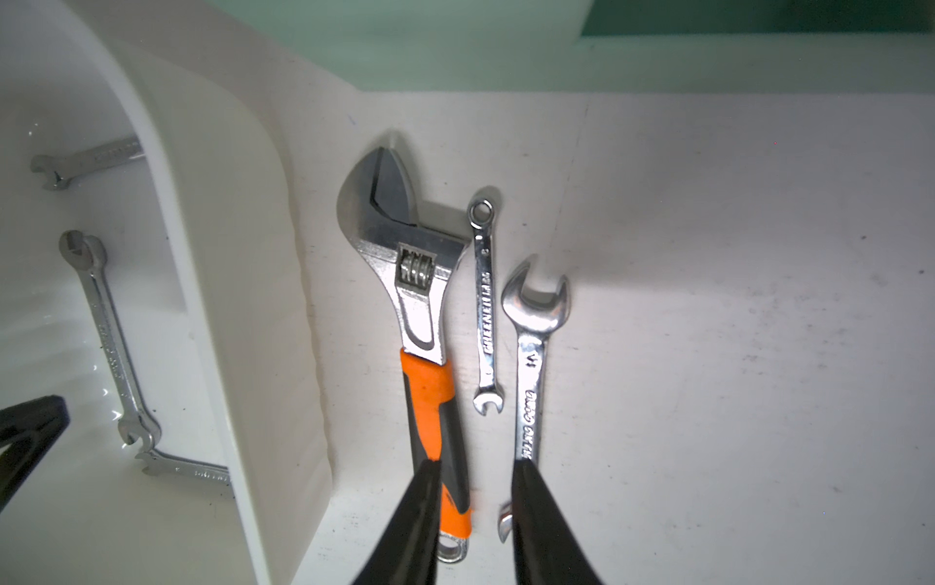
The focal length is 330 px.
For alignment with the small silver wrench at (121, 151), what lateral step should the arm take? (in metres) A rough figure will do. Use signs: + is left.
+0.16

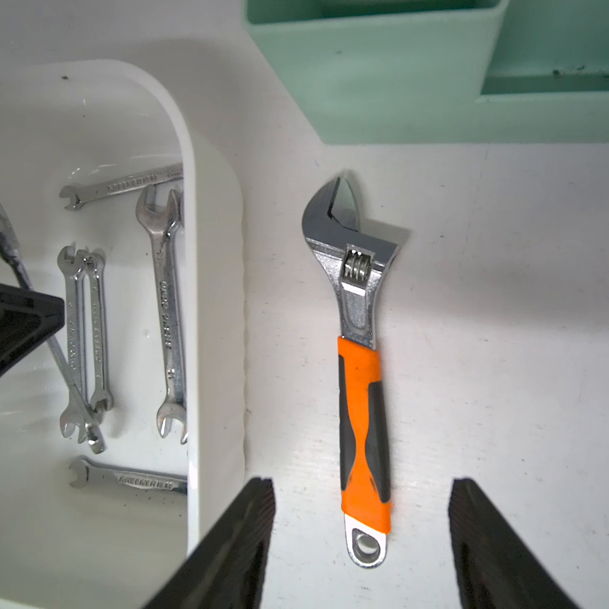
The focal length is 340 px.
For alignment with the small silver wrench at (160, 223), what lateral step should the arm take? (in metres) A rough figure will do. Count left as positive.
+0.12

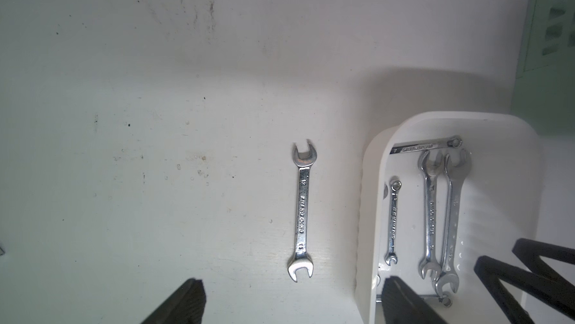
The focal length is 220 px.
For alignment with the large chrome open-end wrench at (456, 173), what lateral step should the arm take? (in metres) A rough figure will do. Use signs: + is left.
-0.20

